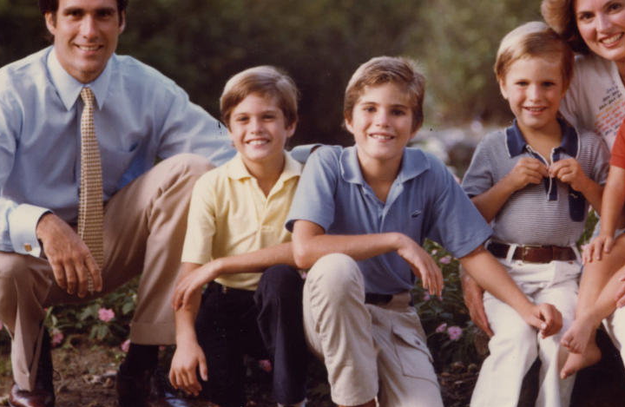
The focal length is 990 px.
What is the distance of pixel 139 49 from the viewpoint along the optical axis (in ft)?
23.2

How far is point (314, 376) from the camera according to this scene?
3.73 m

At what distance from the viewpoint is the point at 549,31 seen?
334 centimetres

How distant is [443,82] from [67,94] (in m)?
7.14

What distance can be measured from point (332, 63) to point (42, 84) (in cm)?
498

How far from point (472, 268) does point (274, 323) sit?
663mm

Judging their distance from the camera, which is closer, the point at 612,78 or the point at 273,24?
the point at 612,78

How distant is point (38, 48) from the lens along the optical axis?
654 cm

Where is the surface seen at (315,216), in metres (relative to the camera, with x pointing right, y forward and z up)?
(0.01, 3.09, -0.04)

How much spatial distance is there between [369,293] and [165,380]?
894mm

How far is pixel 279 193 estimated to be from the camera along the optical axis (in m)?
3.34

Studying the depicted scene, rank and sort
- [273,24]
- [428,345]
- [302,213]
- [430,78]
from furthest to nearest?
[430,78], [273,24], [428,345], [302,213]

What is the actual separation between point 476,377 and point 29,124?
187cm

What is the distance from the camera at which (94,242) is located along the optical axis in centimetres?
353

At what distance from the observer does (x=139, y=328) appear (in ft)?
11.5

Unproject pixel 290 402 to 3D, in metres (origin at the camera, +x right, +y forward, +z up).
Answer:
(-0.07, 3.23, -0.65)

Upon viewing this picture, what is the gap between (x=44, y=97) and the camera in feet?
11.7

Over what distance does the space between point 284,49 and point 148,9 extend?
1.33 m

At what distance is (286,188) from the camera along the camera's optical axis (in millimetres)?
3356

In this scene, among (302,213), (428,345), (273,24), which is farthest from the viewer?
(273,24)

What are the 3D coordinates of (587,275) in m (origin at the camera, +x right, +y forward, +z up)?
(0.86, 3.09, -0.23)

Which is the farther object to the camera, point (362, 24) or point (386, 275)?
point (362, 24)

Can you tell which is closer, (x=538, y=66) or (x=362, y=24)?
(x=538, y=66)
